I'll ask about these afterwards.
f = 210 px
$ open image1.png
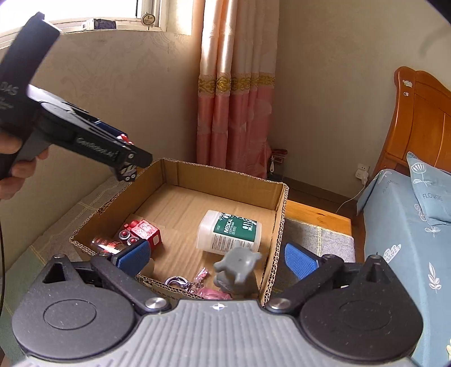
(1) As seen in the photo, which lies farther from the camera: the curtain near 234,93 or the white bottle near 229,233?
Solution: the curtain
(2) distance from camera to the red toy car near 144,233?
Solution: 0.289 meters
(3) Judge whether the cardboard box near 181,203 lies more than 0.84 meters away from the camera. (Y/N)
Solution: N
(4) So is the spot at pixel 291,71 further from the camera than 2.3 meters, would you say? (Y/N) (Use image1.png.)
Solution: N
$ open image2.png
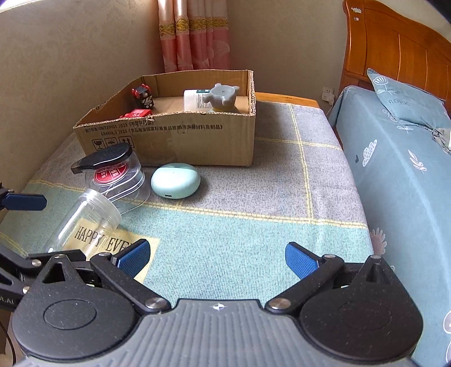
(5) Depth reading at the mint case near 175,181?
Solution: 0.236 meters
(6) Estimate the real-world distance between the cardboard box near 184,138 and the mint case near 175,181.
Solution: 0.054 meters
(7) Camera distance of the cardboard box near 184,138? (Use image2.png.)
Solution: 0.248 meters
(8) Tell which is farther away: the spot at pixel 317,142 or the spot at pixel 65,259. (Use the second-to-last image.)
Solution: the spot at pixel 317,142
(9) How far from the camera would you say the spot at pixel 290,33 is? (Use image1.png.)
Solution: 0.905 meters
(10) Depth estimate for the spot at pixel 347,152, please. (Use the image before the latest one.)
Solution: 1.137 meters
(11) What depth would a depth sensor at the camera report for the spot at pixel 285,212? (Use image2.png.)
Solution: 0.225 meters
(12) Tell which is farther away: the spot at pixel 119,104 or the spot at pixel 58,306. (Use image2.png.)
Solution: the spot at pixel 119,104
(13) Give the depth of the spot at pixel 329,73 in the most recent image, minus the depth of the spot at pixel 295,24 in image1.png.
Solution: 0.232 meters
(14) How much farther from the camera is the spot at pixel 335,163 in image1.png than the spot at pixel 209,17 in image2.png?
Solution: 0.516 meters
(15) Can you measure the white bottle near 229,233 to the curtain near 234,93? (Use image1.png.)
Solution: 0.580 meters
